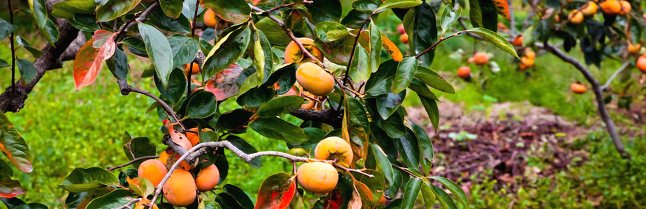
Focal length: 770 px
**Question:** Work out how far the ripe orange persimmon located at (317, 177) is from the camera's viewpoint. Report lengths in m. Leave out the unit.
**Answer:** 1.24

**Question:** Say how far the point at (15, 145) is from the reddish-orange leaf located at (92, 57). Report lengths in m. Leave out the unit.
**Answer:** 0.23

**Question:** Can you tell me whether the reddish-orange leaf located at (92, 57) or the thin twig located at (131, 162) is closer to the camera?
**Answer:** reddish-orange leaf

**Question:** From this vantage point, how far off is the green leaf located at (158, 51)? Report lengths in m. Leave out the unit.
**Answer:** 1.27

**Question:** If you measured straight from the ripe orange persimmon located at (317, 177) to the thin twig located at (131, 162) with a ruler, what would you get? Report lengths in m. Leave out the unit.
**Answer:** 0.50

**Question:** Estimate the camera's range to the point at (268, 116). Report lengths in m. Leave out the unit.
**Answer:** 1.50

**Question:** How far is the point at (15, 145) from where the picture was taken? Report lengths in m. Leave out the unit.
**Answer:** 1.36

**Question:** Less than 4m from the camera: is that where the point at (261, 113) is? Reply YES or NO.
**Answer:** YES

